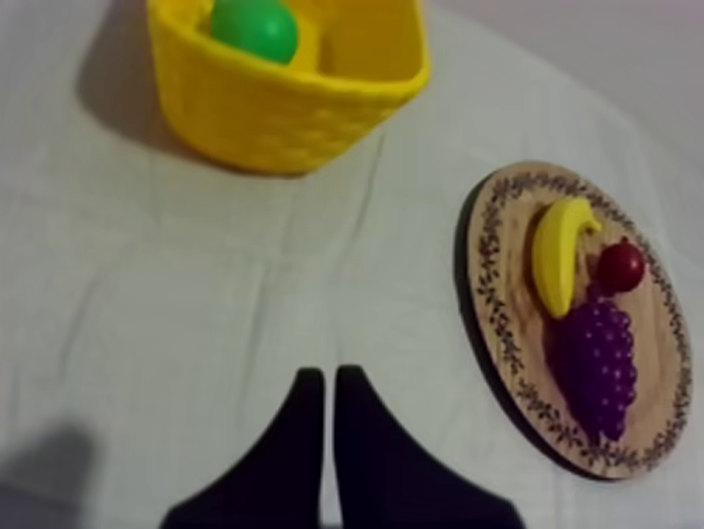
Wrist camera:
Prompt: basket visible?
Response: Yep.

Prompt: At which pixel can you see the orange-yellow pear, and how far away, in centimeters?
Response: Orange-yellow pear not found.

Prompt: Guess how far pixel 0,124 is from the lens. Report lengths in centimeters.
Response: Roughly 31.5 cm.

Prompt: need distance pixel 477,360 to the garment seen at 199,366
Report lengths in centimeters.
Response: No garment in this image.

